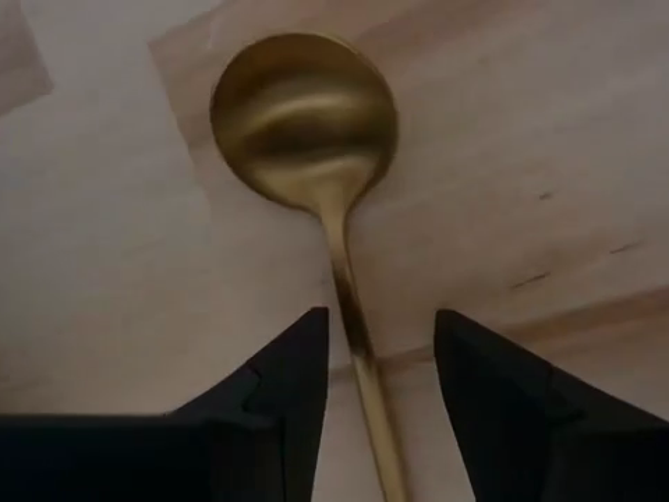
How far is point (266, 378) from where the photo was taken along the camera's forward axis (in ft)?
0.228

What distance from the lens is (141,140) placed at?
0.117 metres

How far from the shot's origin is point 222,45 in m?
0.108

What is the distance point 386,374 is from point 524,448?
54mm

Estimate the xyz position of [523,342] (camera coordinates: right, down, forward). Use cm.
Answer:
(4.6, 2.2, 10.7)

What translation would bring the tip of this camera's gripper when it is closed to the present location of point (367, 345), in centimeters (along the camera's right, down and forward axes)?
(-0.5, 0.4, 0.4)

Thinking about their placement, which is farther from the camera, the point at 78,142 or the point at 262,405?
the point at 78,142

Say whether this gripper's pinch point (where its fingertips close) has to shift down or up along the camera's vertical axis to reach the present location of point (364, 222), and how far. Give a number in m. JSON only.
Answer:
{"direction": "up", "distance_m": 0.027}

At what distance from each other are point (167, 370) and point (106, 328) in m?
0.022

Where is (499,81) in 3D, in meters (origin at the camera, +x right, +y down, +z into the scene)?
(0.036, -0.037, 0.097)

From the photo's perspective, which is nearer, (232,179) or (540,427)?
(540,427)

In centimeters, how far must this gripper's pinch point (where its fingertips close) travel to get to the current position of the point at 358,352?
1.0

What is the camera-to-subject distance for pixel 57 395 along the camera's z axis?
14.2cm

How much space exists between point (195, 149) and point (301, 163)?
30 mm

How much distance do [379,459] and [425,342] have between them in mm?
36

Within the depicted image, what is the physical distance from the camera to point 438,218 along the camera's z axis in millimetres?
105

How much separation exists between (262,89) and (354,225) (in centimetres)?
3.7

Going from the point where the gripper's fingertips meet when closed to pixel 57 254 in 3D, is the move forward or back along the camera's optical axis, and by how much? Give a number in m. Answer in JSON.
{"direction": "forward", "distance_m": 0.021}

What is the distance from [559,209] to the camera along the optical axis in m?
0.099

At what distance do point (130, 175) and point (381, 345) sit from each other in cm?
7.9

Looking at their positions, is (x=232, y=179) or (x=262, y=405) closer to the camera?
(x=262, y=405)

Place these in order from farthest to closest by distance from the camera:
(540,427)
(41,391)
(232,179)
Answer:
(41,391) → (232,179) → (540,427)

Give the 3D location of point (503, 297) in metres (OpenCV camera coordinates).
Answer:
(0.040, 0.011, 0.106)

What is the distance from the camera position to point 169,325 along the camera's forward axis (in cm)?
12.8

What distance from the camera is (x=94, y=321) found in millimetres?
133

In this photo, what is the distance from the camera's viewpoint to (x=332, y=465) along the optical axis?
12.6cm

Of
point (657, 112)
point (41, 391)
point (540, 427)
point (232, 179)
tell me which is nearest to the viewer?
point (540, 427)
